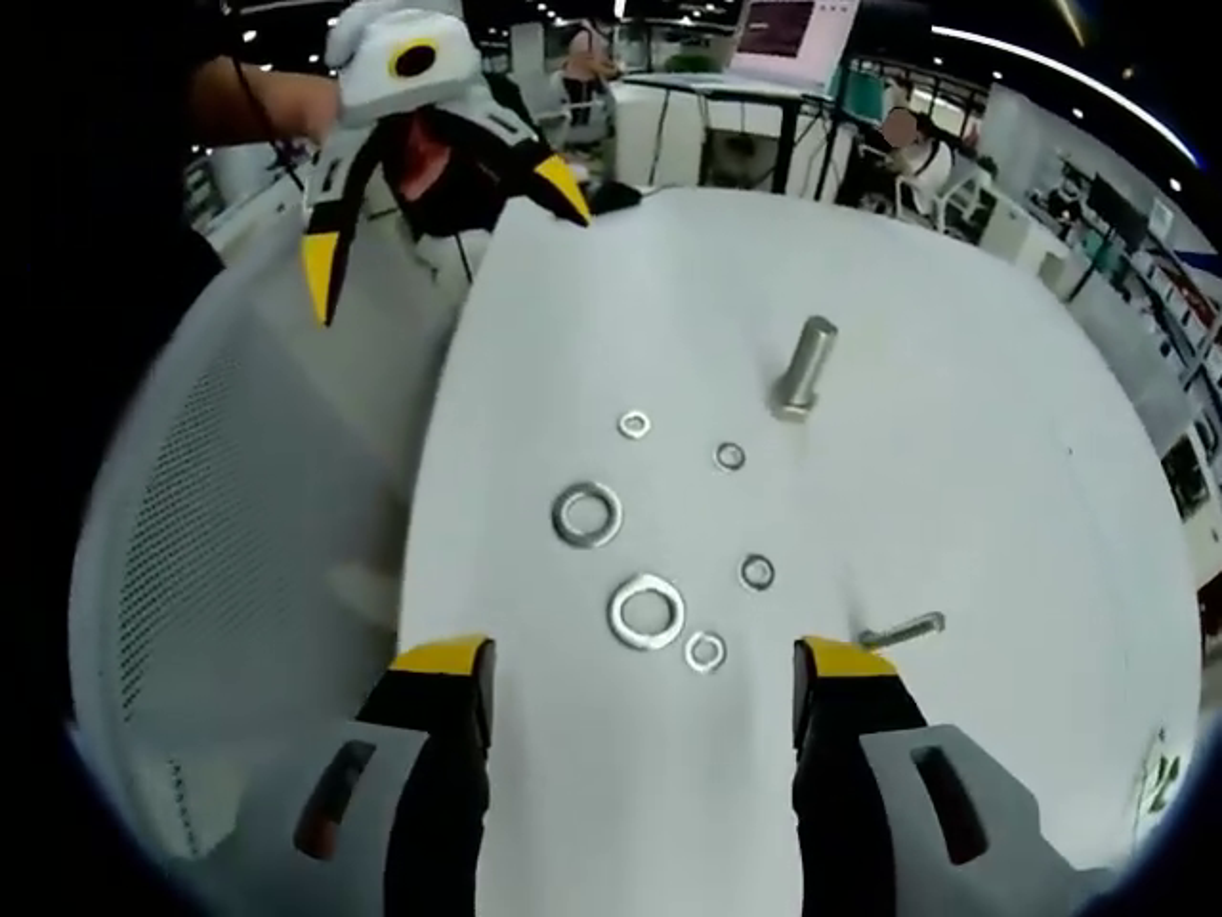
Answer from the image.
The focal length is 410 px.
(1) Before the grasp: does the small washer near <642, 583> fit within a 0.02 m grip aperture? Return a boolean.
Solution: False
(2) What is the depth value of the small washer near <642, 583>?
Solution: 18.4 cm.
